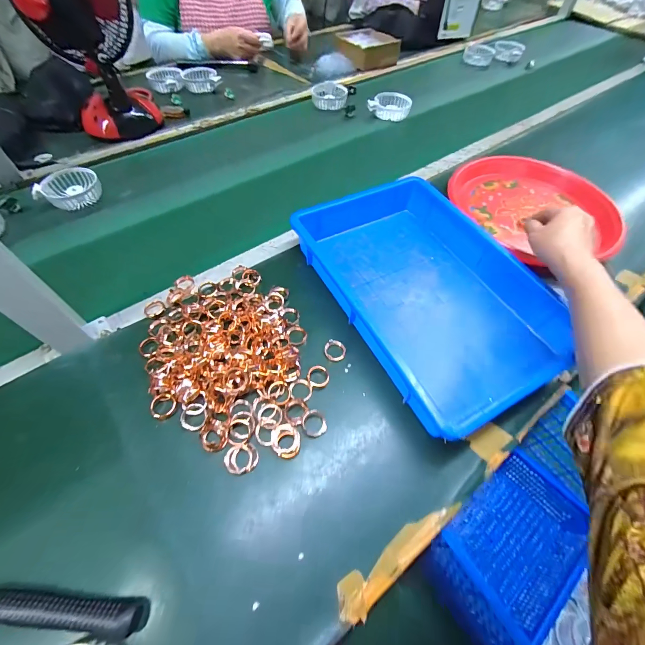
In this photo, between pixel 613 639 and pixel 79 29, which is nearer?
pixel 613 639

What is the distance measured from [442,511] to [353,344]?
0.21m

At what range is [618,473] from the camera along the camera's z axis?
0.23 meters

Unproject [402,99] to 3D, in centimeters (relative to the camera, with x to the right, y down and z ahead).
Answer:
(19.0, -53.3, 75.2)

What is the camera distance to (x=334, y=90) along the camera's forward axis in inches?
31.38

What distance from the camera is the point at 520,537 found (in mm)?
852

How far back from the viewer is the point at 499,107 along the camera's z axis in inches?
34.92

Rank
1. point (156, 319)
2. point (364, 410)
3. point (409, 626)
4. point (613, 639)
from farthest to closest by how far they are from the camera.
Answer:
point (409, 626)
point (156, 319)
point (364, 410)
point (613, 639)

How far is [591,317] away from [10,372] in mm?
660

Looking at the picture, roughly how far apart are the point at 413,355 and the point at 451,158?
19.44 inches

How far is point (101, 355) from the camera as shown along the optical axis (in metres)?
0.40

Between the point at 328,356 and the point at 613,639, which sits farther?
the point at 328,356

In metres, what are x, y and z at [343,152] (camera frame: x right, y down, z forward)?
(0.051, -0.407, 0.757)

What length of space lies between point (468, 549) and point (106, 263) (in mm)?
1086

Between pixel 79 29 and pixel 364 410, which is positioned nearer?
pixel 364 410

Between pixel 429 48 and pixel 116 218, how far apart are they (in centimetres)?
108.4

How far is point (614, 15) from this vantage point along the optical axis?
116.3cm

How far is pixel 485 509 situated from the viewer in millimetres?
902

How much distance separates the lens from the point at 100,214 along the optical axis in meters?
0.57

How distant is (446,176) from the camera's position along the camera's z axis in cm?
60.0

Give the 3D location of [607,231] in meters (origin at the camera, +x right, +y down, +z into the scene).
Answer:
(0.489, -0.157, 0.540)

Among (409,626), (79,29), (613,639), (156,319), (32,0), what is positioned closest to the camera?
(613,639)

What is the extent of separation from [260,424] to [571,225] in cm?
43.4
